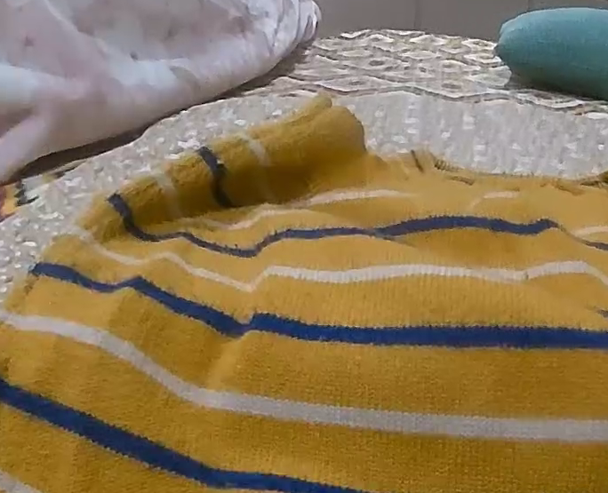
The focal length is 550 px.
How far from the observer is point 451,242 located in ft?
0.608

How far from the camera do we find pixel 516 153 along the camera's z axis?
40.6 cm

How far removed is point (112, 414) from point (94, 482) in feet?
0.057

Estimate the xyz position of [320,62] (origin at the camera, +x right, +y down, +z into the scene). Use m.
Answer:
(0.027, -0.342, 0.974)

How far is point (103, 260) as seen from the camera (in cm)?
16.8

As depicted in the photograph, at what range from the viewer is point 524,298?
0.431 ft

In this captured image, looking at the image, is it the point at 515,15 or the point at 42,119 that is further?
the point at 515,15

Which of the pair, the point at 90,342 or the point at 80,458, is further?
the point at 90,342

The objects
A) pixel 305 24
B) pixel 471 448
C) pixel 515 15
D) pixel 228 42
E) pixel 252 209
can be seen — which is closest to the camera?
pixel 471 448

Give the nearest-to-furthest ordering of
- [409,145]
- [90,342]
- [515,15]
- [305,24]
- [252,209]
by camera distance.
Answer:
1. [90,342]
2. [252,209]
3. [409,145]
4. [305,24]
5. [515,15]

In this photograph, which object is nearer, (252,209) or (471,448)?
(471,448)

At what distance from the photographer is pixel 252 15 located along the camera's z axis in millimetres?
737

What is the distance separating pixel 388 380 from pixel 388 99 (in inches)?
19.79

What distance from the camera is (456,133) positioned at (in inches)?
17.85

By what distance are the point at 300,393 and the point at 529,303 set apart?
6.1 cm

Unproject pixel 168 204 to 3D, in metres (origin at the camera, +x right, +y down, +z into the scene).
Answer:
(-0.051, -0.017, 0.206)

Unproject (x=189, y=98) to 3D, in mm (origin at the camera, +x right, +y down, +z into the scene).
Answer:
(-123, -168, 585)

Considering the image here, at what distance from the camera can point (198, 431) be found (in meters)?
0.118

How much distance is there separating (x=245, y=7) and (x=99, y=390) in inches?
27.38

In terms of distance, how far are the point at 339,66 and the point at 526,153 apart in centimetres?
58.6

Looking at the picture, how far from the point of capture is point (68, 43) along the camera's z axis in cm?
44.6

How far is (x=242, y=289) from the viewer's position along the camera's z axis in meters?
0.157

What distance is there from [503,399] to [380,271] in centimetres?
5.2
